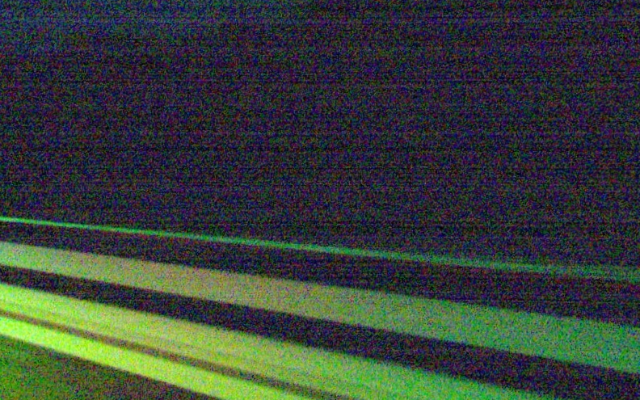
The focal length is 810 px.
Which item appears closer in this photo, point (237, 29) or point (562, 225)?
point (562, 225)

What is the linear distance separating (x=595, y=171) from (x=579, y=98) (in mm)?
2474

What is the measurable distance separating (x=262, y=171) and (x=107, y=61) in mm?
14344

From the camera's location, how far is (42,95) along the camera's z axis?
50.7m

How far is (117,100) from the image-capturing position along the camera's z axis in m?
45.3

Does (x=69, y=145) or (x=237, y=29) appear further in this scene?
(x=69, y=145)

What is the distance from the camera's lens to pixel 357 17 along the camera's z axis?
36.8 m

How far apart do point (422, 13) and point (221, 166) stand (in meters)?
12.0

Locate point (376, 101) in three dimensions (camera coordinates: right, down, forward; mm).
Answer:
(2229, -3868, 32265)

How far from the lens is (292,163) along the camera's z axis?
3504 centimetres

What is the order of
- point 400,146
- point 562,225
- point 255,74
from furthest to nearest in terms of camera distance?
point 255,74 → point 400,146 → point 562,225

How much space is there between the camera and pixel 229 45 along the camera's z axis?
40.6m

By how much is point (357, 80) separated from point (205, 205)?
27.7 feet

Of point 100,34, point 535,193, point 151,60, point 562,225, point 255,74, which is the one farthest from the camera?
point 100,34

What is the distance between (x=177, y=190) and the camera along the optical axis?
34.0 metres

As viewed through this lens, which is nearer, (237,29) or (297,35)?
(297,35)

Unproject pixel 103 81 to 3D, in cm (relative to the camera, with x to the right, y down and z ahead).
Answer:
(-1241, -656, 4529)

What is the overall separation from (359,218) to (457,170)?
488 centimetres

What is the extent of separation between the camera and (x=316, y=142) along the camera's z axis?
116 ft

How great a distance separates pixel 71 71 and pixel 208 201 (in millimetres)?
20630

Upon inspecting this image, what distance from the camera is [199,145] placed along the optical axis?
125 feet

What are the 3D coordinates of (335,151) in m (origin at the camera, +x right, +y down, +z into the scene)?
(0.64, -1.96, 33.48)

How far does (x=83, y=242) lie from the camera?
29.3ft
